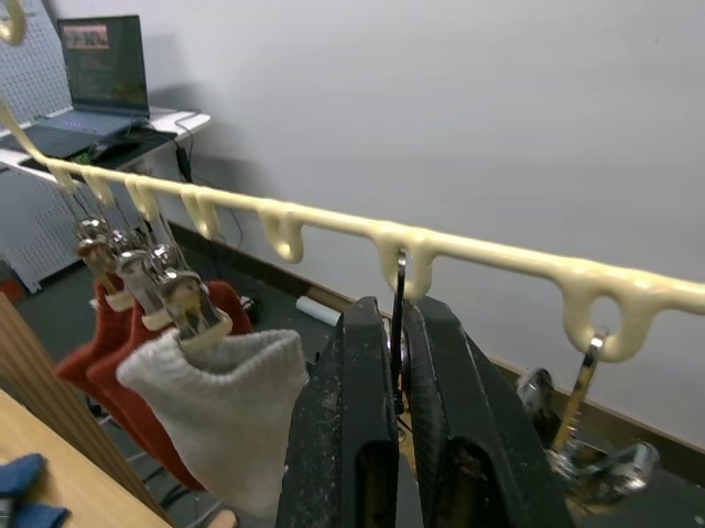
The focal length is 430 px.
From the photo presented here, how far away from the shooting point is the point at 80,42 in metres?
1.11

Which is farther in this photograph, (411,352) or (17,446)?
(17,446)

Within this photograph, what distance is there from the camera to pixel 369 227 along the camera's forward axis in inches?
4.39

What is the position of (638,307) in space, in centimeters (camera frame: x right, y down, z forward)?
(5.7, 0.9, 8.4)

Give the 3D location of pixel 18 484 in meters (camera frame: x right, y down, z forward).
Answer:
(-0.248, 0.165, 0.312)

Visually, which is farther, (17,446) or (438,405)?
(17,446)

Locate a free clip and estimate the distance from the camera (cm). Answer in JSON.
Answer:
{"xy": [397, 288], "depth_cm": 9.9}

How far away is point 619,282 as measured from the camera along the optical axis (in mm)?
85

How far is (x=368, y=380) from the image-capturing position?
0.224ft

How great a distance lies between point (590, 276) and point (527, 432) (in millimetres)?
40

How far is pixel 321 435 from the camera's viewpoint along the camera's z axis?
0.06 metres

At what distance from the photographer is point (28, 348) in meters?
0.46

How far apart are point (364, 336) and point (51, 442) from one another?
393 millimetres

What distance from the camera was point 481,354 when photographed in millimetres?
76

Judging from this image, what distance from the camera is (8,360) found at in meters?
0.46
